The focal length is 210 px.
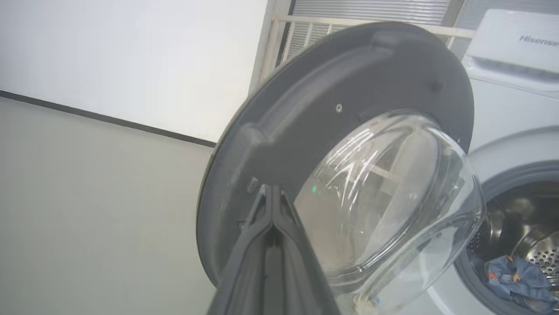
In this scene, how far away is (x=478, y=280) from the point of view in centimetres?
41.7

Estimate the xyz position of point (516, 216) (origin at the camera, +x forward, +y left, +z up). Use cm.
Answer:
(59.6, -70.5, -18.8)

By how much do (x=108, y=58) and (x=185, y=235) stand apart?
1160mm

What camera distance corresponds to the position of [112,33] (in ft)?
3.772

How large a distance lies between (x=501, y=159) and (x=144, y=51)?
5.106ft

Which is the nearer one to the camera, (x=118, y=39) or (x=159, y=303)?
(x=159, y=303)

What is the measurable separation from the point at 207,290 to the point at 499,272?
0.695m

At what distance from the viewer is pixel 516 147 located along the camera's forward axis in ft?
1.178

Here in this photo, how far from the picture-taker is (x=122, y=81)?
1242 mm

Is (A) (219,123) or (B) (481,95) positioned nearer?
(B) (481,95)

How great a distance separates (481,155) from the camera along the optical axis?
0.394 meters

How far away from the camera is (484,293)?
0.414m

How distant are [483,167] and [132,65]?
158.7 centimetres

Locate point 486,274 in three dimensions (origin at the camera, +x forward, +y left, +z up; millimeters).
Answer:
(448, -459, -268)

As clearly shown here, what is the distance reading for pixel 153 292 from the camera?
0.531m

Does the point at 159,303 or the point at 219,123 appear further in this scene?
the point at 219,123

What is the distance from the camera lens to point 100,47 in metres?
1.166

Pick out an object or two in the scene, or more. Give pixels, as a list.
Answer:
- clothes (515,280)
